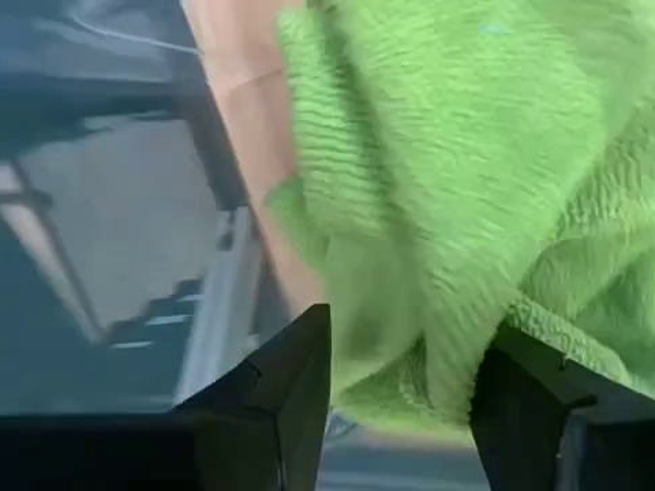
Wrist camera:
Operator: Looking at this photo, is the point at (19, 333) or the point at (311, 468) farther from where the picture was taken? Format: JSON
Robot: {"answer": "point at (19, 333)"}
Operator: I want to know how far the point at (141, 390) is from the camera. Measure in cm. Format: JSON
Robot: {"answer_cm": 34.5}
Operator: How far into the scene is the point at (90, 408), counting from the camera (cm)? Format: JSON
Robot: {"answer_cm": 37.5}
